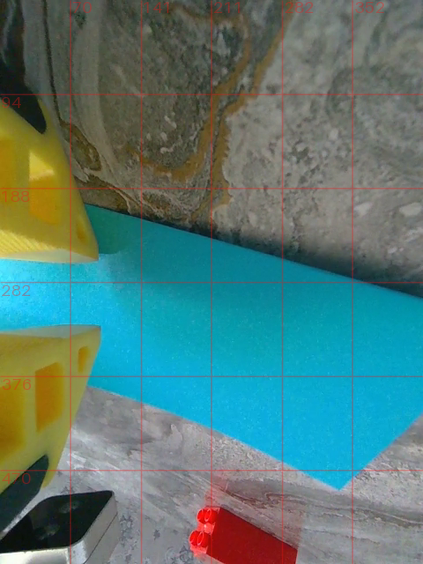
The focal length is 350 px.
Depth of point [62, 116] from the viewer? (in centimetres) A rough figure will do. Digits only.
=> 6
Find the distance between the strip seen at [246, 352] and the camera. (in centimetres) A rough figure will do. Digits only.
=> 9
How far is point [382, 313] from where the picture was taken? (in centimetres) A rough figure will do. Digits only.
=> 7
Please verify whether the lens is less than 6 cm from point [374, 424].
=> No
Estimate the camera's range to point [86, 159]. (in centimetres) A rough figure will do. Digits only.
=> 7
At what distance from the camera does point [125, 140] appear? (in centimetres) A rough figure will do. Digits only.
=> 6
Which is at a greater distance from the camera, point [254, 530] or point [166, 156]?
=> point [254, 530]
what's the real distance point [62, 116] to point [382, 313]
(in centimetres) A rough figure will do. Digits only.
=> 7
